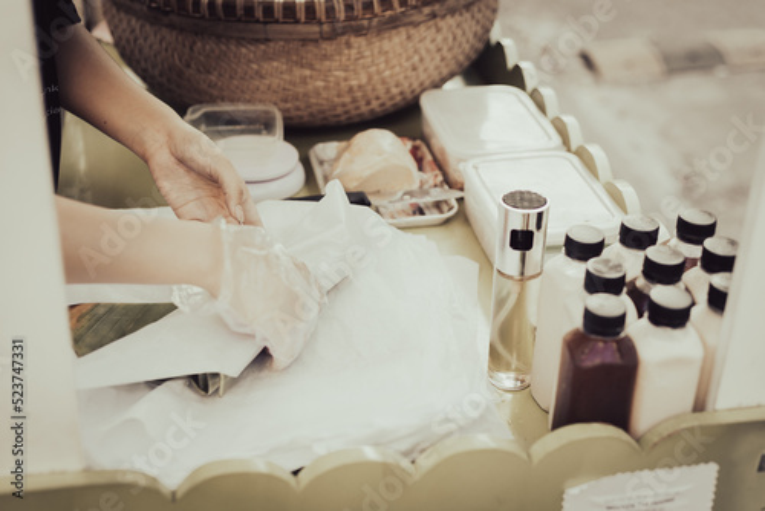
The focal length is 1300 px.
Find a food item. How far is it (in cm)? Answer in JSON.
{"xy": [375, 164], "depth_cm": 144.4}
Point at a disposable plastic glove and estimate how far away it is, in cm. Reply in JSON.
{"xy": [260, 292], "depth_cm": 110.8}
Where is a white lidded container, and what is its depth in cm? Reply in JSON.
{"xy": [543, 181], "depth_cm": 144.1}
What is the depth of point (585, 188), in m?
1.43
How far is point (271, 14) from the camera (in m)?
1.49
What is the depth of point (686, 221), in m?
1.13
